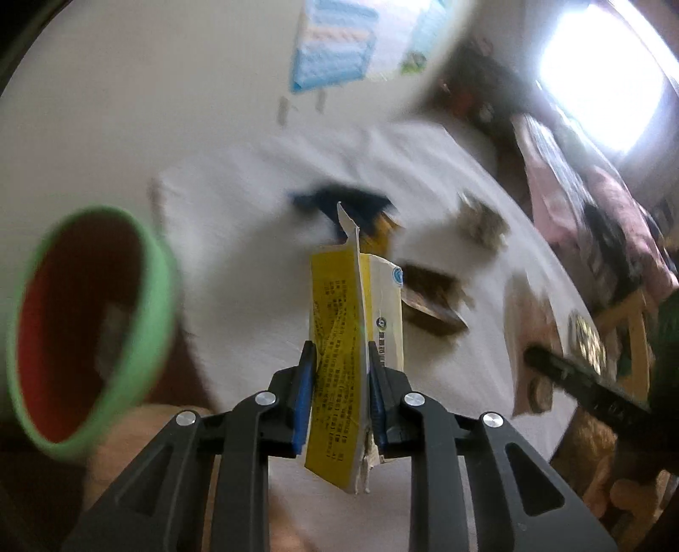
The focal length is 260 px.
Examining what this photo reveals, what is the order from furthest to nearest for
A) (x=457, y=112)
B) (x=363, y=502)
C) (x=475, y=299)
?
1. (x=457, y=112)
2. (x=475, y=299)
3. (x=363, y=502)

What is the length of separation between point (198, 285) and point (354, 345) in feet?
0.51

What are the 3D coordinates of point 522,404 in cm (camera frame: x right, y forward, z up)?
(13.7, 14.6, -8.9)

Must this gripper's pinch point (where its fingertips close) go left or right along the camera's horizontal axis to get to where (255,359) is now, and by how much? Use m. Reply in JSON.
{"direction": "left", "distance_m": 0.061}

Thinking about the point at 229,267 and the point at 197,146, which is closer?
the point at 229,267

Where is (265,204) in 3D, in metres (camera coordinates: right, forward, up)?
(-0.077, 0.252, 0.084)

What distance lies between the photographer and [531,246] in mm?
341

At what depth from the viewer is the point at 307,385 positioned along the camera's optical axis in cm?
9.1

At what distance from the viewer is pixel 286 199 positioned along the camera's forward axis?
26.2 cm

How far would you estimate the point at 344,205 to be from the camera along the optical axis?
202 mm

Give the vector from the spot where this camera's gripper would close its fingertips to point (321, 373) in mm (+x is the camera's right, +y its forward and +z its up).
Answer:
(-7, -24, -2)

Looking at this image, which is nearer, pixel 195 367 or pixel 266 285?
pixel 195 367

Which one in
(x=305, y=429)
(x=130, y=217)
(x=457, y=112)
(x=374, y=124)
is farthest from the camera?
(x=457, y=112)

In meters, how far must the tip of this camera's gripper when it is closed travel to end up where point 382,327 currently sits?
0.03

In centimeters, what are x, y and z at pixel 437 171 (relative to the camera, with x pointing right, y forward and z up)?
(15.5, 36.4, 18.1)

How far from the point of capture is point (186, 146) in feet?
1.25

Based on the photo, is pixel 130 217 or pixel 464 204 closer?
pixel 130 217

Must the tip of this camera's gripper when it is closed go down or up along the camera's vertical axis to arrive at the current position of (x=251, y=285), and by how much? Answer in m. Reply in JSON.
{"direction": "up", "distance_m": 0.035}

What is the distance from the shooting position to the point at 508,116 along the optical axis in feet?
4.94

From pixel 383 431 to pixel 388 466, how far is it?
0.425 feet

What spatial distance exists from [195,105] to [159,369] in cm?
44.8

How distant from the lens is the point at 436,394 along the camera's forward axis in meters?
0.20

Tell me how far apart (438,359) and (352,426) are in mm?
147

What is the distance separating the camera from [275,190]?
0.27m

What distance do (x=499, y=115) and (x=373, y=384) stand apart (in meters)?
2.56

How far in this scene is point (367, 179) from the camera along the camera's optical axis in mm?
309

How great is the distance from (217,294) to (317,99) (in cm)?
70.6
